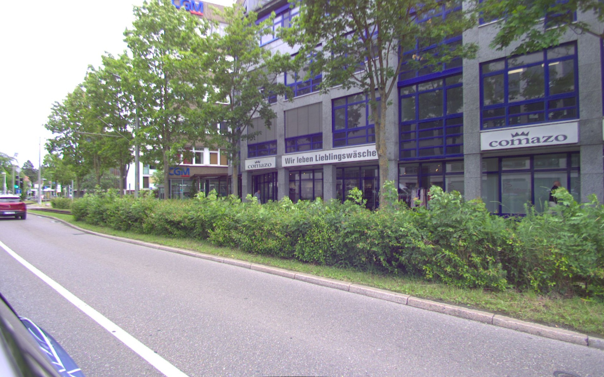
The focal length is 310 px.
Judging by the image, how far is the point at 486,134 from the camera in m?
12.7

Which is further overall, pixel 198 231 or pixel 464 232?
pixel 198 231

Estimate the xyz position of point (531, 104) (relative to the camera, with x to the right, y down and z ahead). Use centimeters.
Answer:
(899, -309, 1205)

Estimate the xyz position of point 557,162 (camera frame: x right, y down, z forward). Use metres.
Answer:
(11.33, -1.04, 13.68)

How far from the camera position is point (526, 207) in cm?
1442

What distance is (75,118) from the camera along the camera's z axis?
32.7 metres

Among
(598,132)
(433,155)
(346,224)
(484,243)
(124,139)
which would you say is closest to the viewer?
(484,243)

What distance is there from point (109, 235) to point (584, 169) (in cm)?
1748

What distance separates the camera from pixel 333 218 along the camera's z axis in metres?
6.31

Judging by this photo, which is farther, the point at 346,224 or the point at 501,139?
the point at 501,139

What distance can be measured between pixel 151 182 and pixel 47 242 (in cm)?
5497

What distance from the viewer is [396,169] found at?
1558 centimetres

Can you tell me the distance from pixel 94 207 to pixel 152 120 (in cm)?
1289

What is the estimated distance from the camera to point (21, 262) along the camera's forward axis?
720cm

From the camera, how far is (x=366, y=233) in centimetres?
554

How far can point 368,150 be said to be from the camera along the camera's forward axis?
53.1ft

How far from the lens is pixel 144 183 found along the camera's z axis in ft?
203

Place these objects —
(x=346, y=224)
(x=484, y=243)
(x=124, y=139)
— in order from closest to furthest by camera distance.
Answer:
1. (x=484, y=243)
2. (x=346, y=224)
3. (x=124, y=139)

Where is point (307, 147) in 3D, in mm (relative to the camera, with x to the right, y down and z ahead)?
(640, -2376, 19277)

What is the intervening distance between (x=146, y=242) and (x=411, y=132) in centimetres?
1261

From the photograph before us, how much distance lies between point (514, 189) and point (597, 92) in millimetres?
4990

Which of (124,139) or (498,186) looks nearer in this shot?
(498,186)

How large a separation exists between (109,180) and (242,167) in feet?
156
